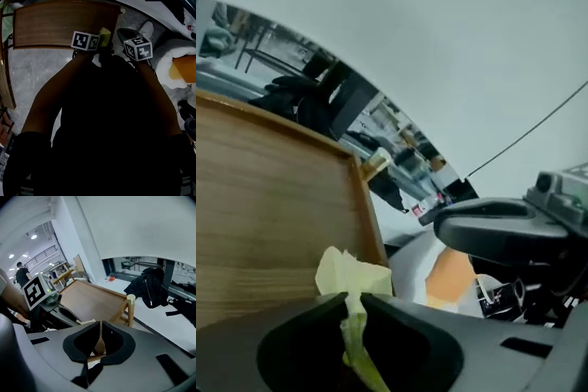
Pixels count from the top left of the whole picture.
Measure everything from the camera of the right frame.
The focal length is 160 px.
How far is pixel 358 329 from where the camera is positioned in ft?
0.27

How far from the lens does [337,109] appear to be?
623mm

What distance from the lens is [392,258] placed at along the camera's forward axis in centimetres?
101.6

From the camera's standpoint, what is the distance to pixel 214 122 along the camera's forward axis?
89mm

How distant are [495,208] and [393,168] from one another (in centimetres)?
111.7

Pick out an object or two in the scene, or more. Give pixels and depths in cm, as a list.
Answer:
- yellow-green cloth [350, 276]: 10.7 cm

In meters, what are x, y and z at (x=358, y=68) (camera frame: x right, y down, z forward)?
(-0.089, -0.433, 0.472)

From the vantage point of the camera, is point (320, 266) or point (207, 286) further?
point (320, 266)

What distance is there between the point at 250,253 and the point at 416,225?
1032 millimetres

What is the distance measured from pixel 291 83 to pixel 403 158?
1.03 metres

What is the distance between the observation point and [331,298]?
7.9 cm

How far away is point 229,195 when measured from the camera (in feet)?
0.26

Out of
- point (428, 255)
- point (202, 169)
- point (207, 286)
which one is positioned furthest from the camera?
point (428, 255)

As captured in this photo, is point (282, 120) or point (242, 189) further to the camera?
point (282, 120)

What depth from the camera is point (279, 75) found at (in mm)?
885

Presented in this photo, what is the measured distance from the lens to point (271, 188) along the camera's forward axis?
111 mm

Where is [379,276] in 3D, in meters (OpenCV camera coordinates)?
(-0.007, 0.061, 0.114)
